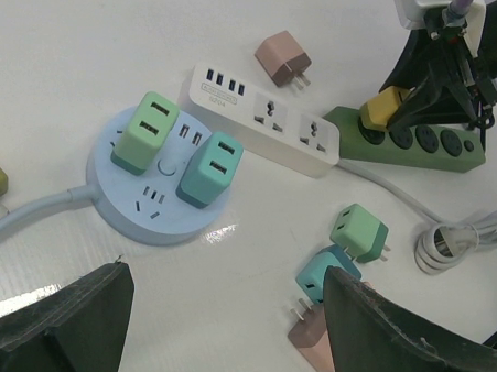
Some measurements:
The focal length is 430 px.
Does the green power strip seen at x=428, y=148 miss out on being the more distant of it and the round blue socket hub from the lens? no
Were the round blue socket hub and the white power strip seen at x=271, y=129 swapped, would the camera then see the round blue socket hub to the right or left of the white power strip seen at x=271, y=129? right
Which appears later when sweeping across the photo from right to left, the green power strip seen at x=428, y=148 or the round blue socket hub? the round blue socket hub
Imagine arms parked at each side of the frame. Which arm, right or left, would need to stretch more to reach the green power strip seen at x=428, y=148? left
